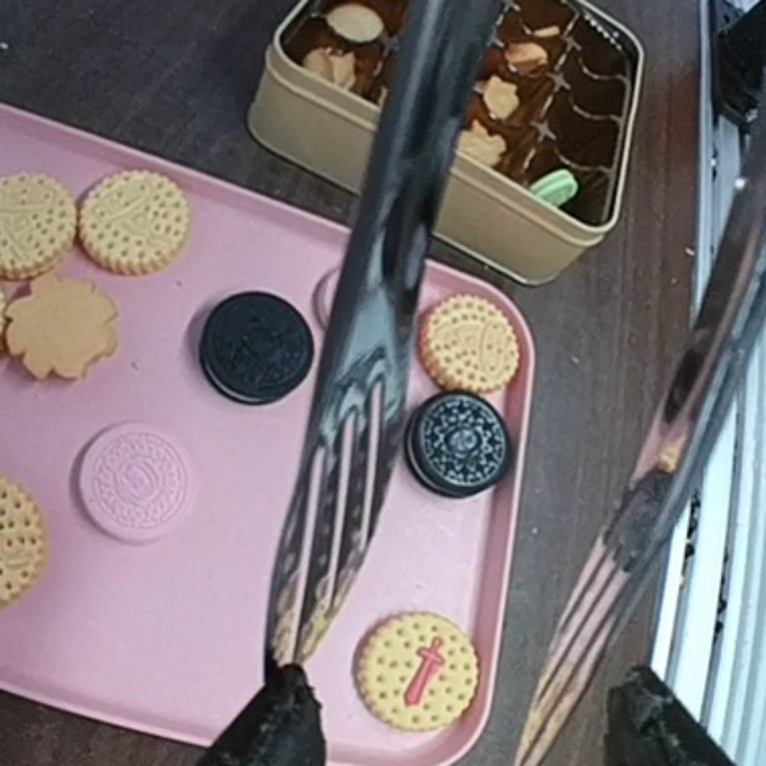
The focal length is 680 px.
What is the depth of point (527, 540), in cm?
29.9
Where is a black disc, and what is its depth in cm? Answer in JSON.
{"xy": [254, 347], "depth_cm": 26.2}
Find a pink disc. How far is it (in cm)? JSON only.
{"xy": [132, 483], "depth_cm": 22.8}
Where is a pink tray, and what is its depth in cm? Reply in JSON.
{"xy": [132, 635], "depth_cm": 21.0}
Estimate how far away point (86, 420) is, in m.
0.230
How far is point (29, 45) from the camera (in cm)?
27.4
